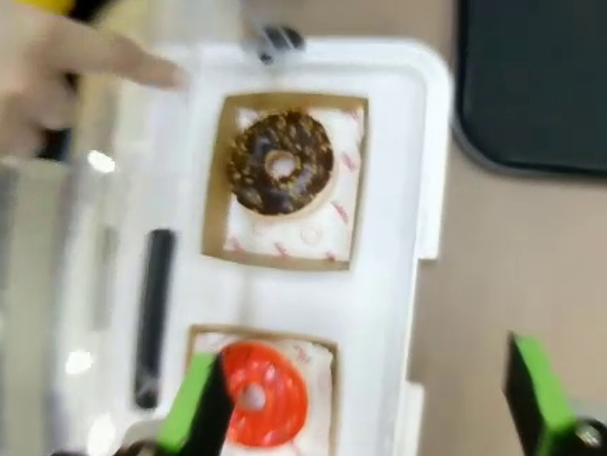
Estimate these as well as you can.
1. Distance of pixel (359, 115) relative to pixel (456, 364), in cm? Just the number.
22.0
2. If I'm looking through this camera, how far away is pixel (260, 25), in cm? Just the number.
46.8
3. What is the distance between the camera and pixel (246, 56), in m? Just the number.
0.445
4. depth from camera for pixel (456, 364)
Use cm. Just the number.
39.1
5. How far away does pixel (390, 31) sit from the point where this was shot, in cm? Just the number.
43.4
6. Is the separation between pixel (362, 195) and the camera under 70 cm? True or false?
true
